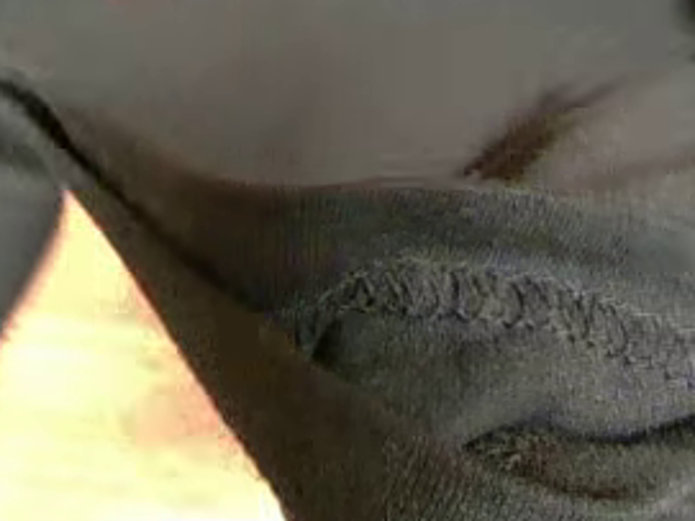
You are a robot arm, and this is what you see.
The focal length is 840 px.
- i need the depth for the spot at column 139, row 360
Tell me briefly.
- Roughly 388 millimeters from the viewpoint.
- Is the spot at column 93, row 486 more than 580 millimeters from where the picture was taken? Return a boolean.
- False
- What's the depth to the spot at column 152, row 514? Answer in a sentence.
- I'd estimate 390 millimeters.
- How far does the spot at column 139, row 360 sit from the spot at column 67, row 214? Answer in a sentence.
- It's about 74 millimeters.
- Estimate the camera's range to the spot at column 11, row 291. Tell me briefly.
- 376 millimeters, roughly.
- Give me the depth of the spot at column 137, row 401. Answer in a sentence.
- That's 388 millimeters.
